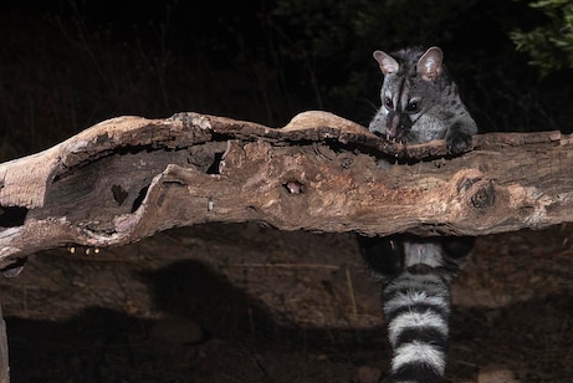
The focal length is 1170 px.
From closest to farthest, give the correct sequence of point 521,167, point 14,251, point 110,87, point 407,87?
point 14,251, point 521,167, point 407,87, point 110,87

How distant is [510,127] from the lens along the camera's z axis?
370 inches

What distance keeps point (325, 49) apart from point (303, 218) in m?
5.42

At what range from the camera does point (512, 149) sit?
4293 millimetres

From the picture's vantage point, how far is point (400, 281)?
5193 mm

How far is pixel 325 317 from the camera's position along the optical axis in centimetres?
674

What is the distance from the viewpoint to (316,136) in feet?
12.6

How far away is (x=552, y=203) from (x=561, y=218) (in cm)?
6

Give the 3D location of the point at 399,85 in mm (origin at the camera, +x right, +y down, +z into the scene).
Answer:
(552, -519, 5735)

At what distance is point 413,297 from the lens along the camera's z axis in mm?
5117

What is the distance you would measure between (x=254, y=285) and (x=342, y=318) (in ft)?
1.95

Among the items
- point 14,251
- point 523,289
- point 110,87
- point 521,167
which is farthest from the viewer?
point 110,87

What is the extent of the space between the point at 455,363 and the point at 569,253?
1.83 meters

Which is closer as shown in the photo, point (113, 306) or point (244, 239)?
point (113, 306)

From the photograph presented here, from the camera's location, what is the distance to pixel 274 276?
7.16m

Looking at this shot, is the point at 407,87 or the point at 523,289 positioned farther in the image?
the point at 523,289

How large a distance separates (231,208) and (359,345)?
2.77 metres

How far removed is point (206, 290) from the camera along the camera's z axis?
22.3 feet

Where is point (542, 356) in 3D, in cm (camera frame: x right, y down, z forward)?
(134, 86, 620)

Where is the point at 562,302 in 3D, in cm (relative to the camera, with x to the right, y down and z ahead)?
(160, 64, 683)

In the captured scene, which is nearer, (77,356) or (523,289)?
(77,356)

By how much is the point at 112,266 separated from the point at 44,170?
11.3ft

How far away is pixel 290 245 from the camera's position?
766cm
